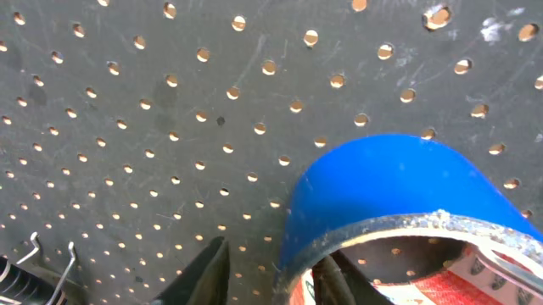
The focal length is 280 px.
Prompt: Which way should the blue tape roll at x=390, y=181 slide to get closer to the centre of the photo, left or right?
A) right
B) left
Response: B) left

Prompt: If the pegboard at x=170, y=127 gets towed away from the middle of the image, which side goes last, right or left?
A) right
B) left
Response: A) right

